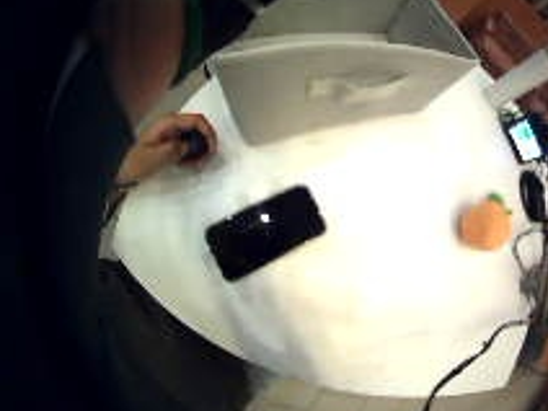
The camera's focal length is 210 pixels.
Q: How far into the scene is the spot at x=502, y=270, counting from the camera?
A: 21.9 cm
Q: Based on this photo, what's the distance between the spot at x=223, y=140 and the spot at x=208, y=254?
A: 14.9 cm
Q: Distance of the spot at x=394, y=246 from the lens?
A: 25.8 cm
